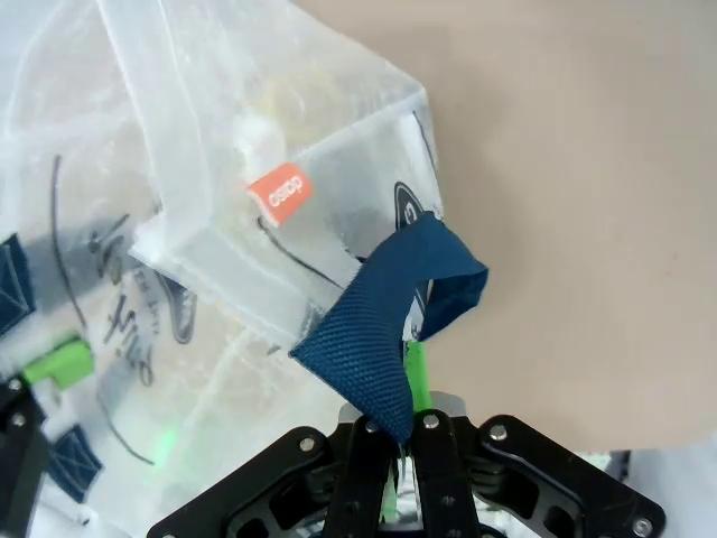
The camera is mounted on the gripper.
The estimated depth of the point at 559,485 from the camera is 7.5 centimetres.
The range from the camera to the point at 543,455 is 8.5 centimetres.
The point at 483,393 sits 41.1 centimetres from the camera.
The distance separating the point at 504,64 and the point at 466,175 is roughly 10.6 centimetres.
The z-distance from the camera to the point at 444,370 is 41.1 centimetres.
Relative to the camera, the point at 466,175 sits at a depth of 34.1 centimetres.
